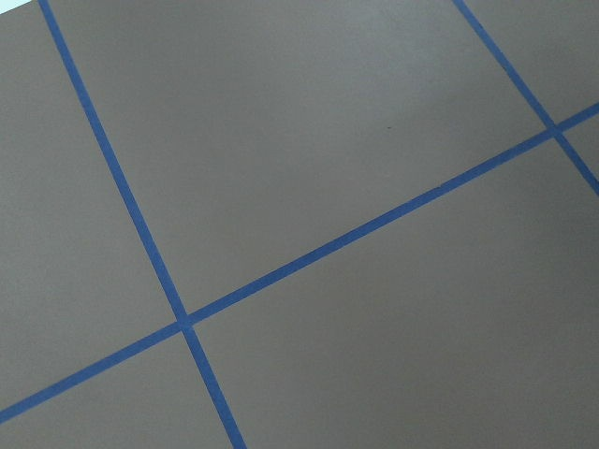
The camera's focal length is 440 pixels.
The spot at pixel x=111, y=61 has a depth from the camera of 18.0in.
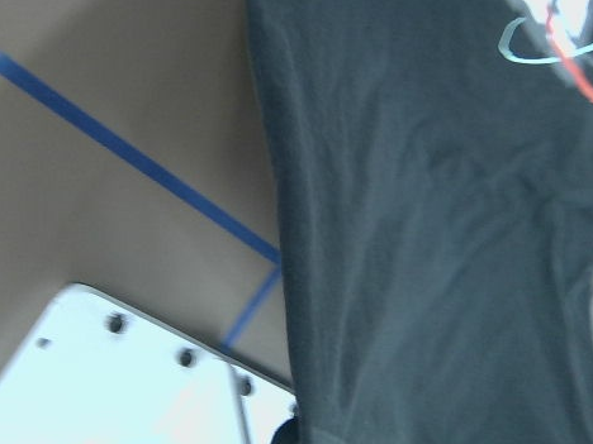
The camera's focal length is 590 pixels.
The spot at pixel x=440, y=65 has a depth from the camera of 17.3in.
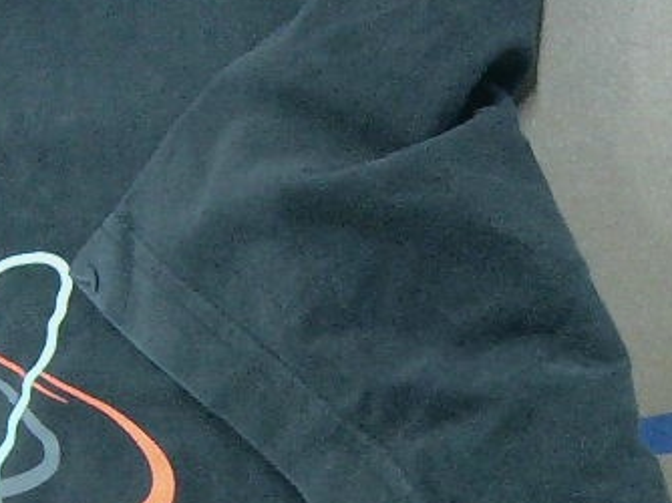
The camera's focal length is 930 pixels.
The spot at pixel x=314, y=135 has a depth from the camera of 10.4in.
